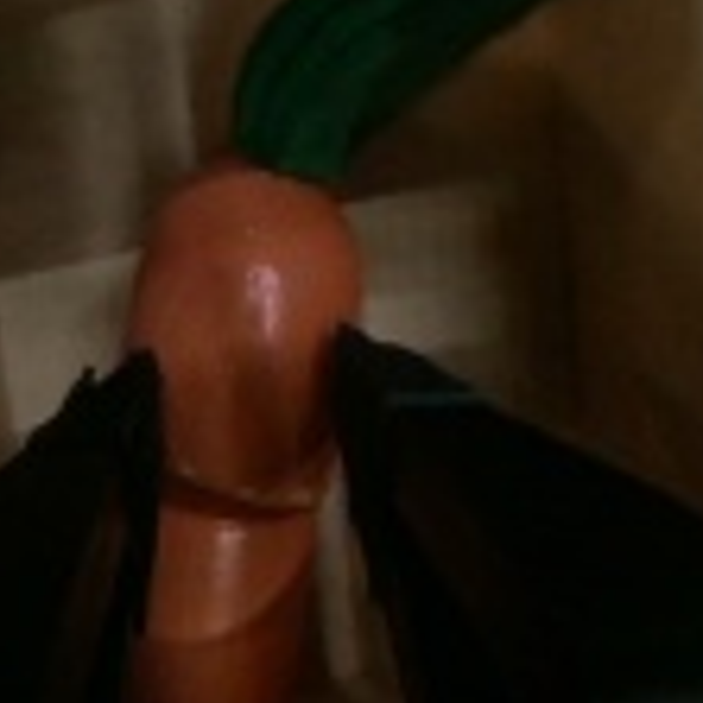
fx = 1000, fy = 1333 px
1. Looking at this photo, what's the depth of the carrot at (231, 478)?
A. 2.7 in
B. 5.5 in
B
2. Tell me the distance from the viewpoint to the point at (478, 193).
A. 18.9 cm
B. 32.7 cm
A
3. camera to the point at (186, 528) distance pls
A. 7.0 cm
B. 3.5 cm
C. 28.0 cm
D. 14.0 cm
D
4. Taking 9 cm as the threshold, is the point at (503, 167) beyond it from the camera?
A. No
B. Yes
B
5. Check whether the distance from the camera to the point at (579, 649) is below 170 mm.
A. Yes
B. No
A
